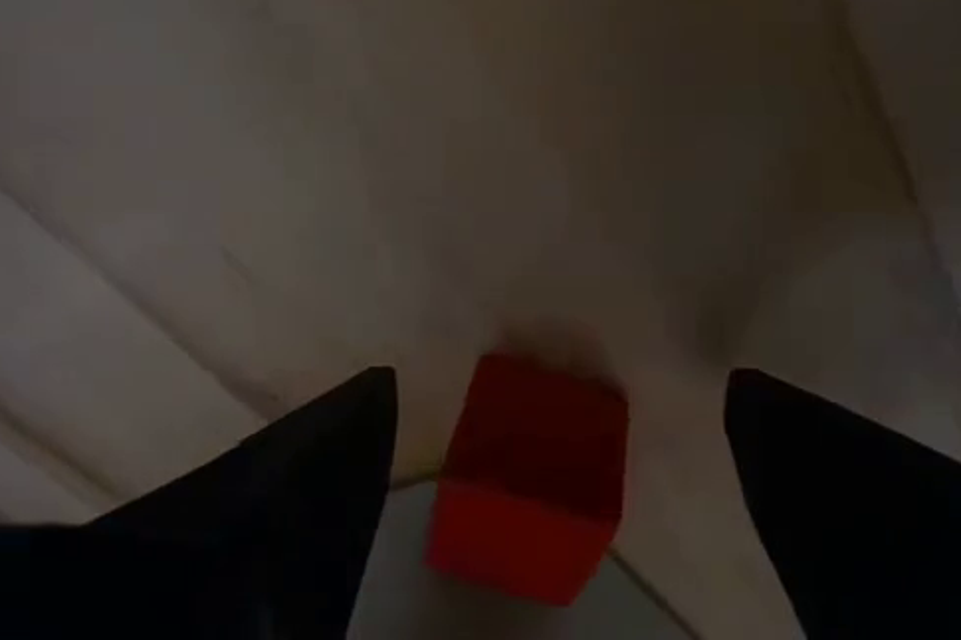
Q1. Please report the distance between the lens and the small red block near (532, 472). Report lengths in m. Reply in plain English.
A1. Measured from the camera, the small red block near (532, 472) is 0.105 meters away.

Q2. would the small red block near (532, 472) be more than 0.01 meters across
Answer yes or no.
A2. yes

